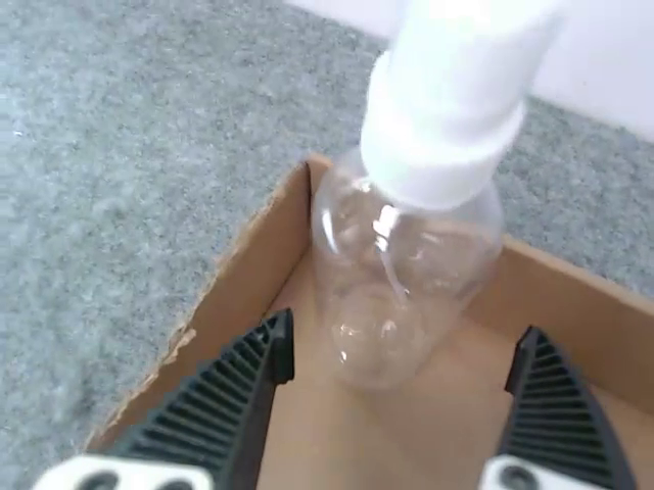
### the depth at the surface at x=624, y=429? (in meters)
0.164 meters

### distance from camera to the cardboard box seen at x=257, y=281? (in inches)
6.2 inches

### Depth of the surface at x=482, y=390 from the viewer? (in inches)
6.7 inches

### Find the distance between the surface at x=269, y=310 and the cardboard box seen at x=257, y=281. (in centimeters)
2.5 centimeters

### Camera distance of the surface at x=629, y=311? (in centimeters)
13.3 centimeters

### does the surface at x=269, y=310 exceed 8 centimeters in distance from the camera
yes

